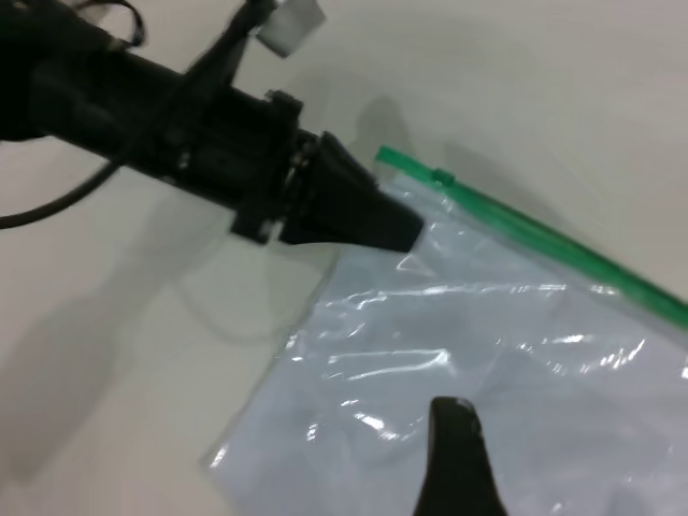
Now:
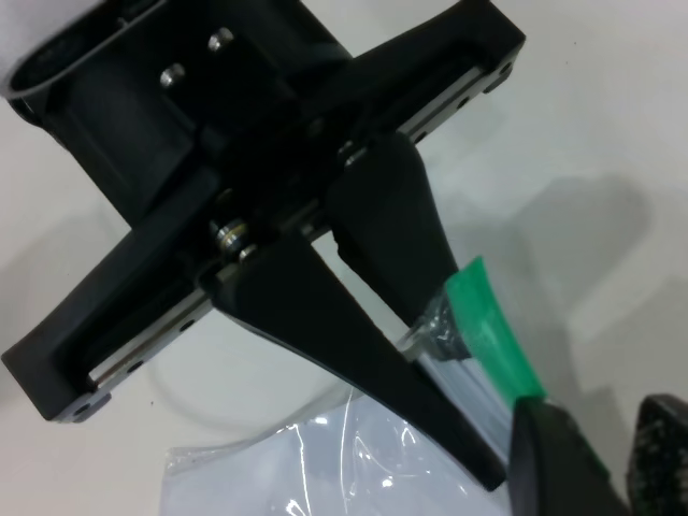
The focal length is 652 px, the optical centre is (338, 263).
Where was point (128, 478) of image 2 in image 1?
[198, 492]
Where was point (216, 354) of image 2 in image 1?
[237, 384]
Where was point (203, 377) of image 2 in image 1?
[233, 403]
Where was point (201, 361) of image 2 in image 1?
[227, 393]
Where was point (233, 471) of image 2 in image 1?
[279, 454]
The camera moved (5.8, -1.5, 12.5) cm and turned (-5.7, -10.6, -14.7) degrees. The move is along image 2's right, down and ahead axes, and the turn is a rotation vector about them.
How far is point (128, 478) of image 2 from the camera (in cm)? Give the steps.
Match in image 1: (198, 492)
Lens distortion: small
With the camera's turn undone = (198, 492) rotated by (5.7, 10.6, 14.7) degrees = (279, 391)
Disparity in x = 279 - 128 = 151 px
Pixels from centre = 279 - 338 = -59 px
Depth = (focal length × move right - pixels from centre × move ahead) / disparity = (652 × 5.8 - (-59) × 12.5) / 151 = (3781.6 - (-737.5)) / 151 = 4519.1 / 151 = 29.9 cm
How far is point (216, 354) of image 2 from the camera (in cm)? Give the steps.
Match in image 1: (237, 384)
Lens distortion: small
With the camera's turn undone = (237, 384) rotated by (5.7, 10.6, 14.7) degrees = (339, 304)
Disparity in x = 339 - 216 = 123 px
Pixels from centre = 339 - 338 = 1 px
Depth = (focal length × move right - pixels from centre × move ahead) / disparity = (652 × 5.8 - 1 × 12.5) / 123 = (3781.6 - 12.5) / 123 = 3769.1 / 123 = 30.6 cm
